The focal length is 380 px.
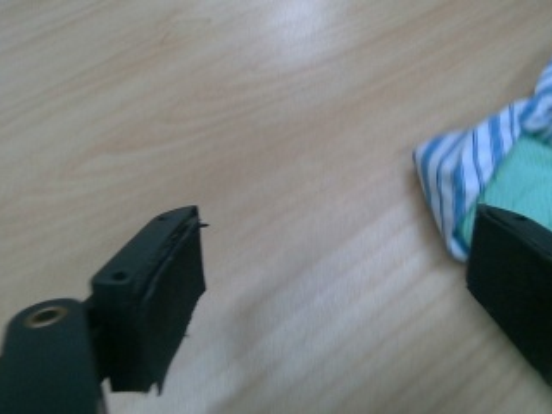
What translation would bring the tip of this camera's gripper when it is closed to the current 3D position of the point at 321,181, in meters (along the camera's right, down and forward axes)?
(0.005, -0.019, 0.051)

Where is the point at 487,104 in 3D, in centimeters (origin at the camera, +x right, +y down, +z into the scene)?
(10.3, -5.0, 17.5)

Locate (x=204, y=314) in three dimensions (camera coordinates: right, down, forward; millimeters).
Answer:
(-27, 41, 143)

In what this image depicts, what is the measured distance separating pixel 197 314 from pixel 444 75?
16.4 centimetres

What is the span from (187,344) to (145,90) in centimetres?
13.1

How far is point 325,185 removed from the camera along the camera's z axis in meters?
0.163

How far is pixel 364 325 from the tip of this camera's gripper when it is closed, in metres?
0.045

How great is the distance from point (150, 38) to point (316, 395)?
20.2 cm

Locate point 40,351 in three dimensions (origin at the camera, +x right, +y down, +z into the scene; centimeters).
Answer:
(-3.3, 2.1, 5.5)

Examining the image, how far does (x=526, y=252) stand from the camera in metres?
0.074

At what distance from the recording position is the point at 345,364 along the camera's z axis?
0.426 ft

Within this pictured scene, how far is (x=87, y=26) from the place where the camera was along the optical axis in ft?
0.737

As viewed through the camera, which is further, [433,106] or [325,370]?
[433,106]

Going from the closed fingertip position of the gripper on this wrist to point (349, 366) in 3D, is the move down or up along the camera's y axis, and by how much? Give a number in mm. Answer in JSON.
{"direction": "down", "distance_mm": 48}

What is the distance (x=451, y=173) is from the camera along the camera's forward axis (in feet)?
0.458

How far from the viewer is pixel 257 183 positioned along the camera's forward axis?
0.546 ft

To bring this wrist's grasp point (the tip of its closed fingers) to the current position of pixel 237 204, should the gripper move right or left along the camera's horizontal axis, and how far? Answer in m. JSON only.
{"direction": "left", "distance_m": 0.032}

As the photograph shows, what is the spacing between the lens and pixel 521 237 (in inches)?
2.98

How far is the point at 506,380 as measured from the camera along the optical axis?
0.123 meters

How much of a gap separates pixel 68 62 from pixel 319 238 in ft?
0.568

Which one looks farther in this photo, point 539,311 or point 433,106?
point 433,106

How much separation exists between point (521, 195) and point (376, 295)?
7.1 cm

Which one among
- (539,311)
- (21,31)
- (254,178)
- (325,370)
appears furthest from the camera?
(21,31)

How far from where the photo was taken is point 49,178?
0.178 m

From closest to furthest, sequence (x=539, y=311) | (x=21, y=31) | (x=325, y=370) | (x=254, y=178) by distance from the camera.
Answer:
(x=539, y=311)
(x=325, y=370)
(x=254, y=178)
(x=21, y=31)

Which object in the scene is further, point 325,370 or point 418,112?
point 418,112

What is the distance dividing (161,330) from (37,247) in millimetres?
118
